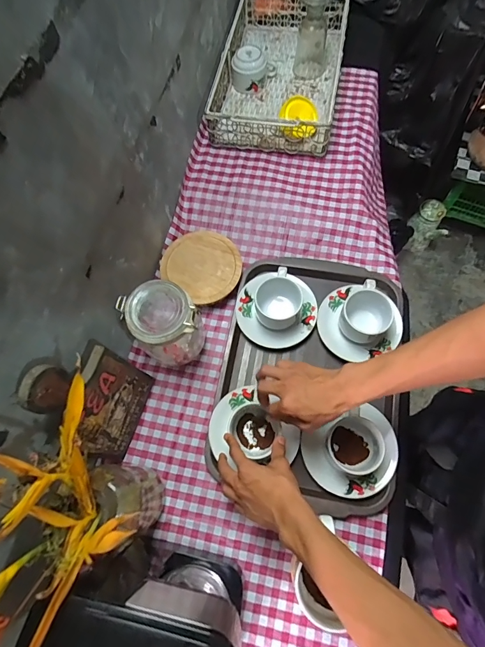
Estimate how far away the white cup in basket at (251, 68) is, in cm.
81.0
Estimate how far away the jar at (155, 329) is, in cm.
58.5
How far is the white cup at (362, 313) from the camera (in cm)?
63.4
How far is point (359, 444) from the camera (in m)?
0.527
